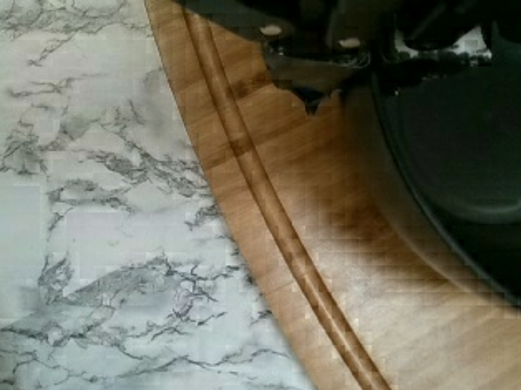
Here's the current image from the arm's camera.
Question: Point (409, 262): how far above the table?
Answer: 1.7 cm

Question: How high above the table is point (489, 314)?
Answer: 1.7 cm

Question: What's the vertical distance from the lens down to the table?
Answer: 23.6 cm

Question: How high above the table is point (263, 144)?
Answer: 1.8 cm

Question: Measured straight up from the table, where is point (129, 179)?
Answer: 0.0 cm

